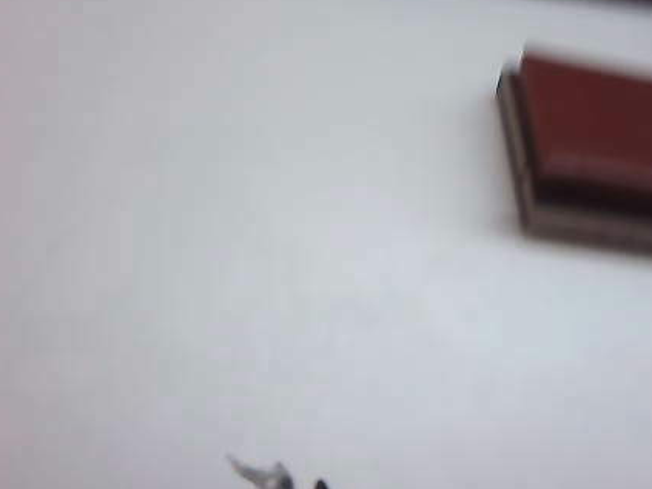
### Is the gap between the camera and the point at x=80, y=202 smaller than 20 cm?
1) No 2) Yes
1

### checking depth order, the point at x=649, y=400 or the point at x=133, y=80 nearer the camera?
1) the point at x=649, y=400 2) the point at x=133, y=80
1

### I want the one farther from the camera, the point at x=379, y=401 or the point at x=441, y=25.
1) the point at x=441, y=25 2) the point at x=379, y=401
1

### Tell me the distance between the camera and the point at x=30, y=441.
1) 129.9 cm 2) 15.3 cm 3) 63.6 cm 4) 31.2 cm
4

### Is the point at x=635, y=161 less than 100 cm out from the lens?
1) Yes 2) No
1

